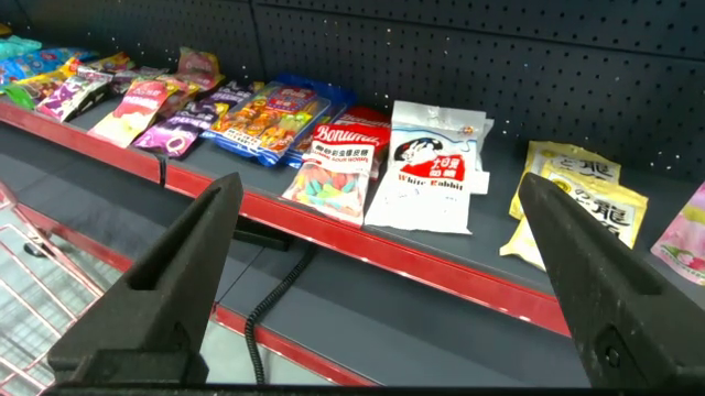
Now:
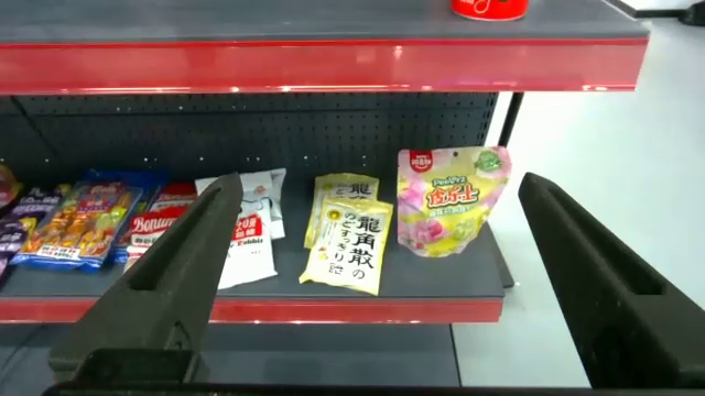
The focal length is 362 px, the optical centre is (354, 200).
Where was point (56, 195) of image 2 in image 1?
[249, 91]
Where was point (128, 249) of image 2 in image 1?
[303, 156]
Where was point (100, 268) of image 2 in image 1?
[274, 166]
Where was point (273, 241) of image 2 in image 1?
[471, 195]
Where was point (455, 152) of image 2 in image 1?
out of view
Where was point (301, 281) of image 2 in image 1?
[502, 252]
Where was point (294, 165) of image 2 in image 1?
[506, 119]
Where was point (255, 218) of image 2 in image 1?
[458, 159]
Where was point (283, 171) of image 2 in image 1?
[490, 122]
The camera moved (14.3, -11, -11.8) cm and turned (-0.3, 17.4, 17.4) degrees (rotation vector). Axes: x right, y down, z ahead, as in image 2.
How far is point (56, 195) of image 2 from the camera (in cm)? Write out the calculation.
Match in image 1: (249, 91)
Lens distortion: small
With the camera's turn undone = (249, 91) rotated by (0.3, -17.4, -17.4) degrees = (80, 132)
Shift in y = 132 - 195 = -63 px
Pixels from centre = 132 - 200 = -68 px
Depth = (focal length * move down - pixels from centre * move ahead) / shift = (362 * (-11) - (-68) * (-11.8)) / (-63) = (-3982 - 802.4) / (-63) = -4784.4 / (-63) = 75.9 cm
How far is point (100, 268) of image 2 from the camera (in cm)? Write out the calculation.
Match in image 1: (274, 166)
Lens distortion: small
With the camera's turn undone = (274, 166) rotated by (0.3, -17.4, -17.4) degrees = (140, 207)
Shift in y = 207 - 268 = -61 px
Pixels from centre = 207 - 200 = 7 px
Depth = (focal length * move down - pixels from centre * move ahead) / shift = (362 * (-11) - 7 * (-11.8)) / (-61) = (-3982 - (-82.6)) / (-61) = -3899.4 / (-61) = 63.9 cm
